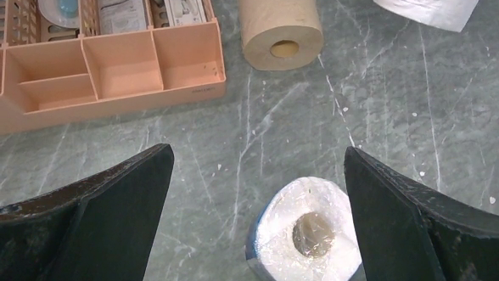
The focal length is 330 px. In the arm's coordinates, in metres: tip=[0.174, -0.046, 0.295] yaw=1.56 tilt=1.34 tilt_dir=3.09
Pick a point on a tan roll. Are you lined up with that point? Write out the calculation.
Tan roll: at (282, 30)
Where the gripper would land if lowered straight down: (239, 235)
Offset right in the image ≈ 0.038 m
Offset up in the image ≈ 0.240 m
Image right, in the arm's axes = (cos(yaw), sin(yaw)) = (cos(1.56), sin(1.56)) = (0.011, 1.000)
Image up, in the arm's axes = (-sin(yaw), cos(yaw)) = (-1.000, 0.011)
Move = offset right × image right + offset up × image up = 0.038 × (0.011, 1.000) + 0.240 × (-1.000, 0.011) = (-0.240, 0.041) m
Goal = tip + move = (0.174, -0.046) + (-0.240, 0.041) = (-0.066, -0.005) m
Distance to move = √((-0.240)² + 0.041²) = 0.243 m
Lined up (within 0.02 m)? 0.243 ≥ 0.02, so no
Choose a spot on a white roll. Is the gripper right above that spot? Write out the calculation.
White roll: at (302, 251)
Where the gripper would land if lowered straight down: (239, 235)
Offset right in the image ≈ 0.053 m
Offset up in the image ≈ -0.025 m
Image right, in the arm's axes = (cos(yaw), sin(yaw)) = (cos(1.56), sin(1.56)) = (0.011, 1.000)
Image up, in the arm's axes = (-sin(yaw), cos(yaw)) = (-1.000, 0.011)
Move = offset right × image right + offset up × image up = 0.053 × (0.011, 1.000) + (-0.025) × (-1.000, 0.011) = (0.026, 0.053) m
Goal = tip + move = (0.174, -0.046) + (0.026, 0.053) = (0.200, 0.007) m
Distance to move = √(0.026² + 0.053²) = 0.059 m
Lined up (within 0.02 m)? 0.059 ≥ 0.02, so no
